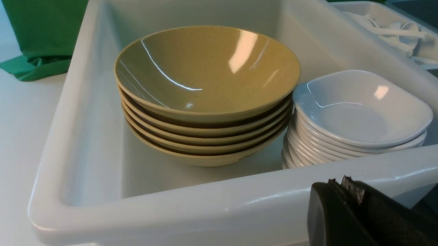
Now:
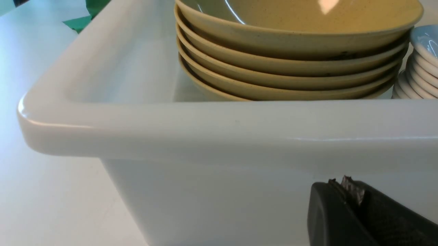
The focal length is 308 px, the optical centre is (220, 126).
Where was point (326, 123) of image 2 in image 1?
[230, 197]
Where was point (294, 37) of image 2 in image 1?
[211, 116]
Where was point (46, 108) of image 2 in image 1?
[50, 215]
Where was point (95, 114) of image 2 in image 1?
[86, 215]
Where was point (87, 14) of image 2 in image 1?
[21, 54]
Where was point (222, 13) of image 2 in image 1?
[156, 71]
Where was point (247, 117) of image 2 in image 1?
[184, 200]
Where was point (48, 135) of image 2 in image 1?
[58, 235]
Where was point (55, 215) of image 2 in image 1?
out of view
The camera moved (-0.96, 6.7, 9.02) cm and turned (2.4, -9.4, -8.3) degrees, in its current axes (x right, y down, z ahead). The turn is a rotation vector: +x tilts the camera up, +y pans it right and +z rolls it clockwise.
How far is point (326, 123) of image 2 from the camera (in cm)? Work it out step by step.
Match in image 1: (230, 197)
Lens distortion: small
Without the rotation = (230, 197) rotated by (-2.4, 9.4, 8.3) degrees = (270, 216)
Shift in y = 216 - 123 = 93 px
Pixels from centre = 216 - 126 = 90 px
Depth = (focal length * move down - pixels from centre * move ahead) / shift = (308 * 6.7 - 90 * 9.02) / 93 = (2063.6 - 811.8) / 93 = 1251.8 / 93 = 13.5 cm
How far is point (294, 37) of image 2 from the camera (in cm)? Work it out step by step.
Match in image 1: (211, 116)
Lens distortion: small
Without the rotation = (211, 116) rotated by (-2.4, 9.4, 8.3) degrees = (262, 131)
Shift in y = 131 - 37 = 94 px
Pixels from centre = 131 - 126 = 5 px
Depth = (focal length * move down - pixels from centre * move ahead) / shift = (308 * 6.7 - 5 * 9.02) / 94 = (2063.6 - 45.1) / 94 = 2018.5 / 94 = 21.5 cm
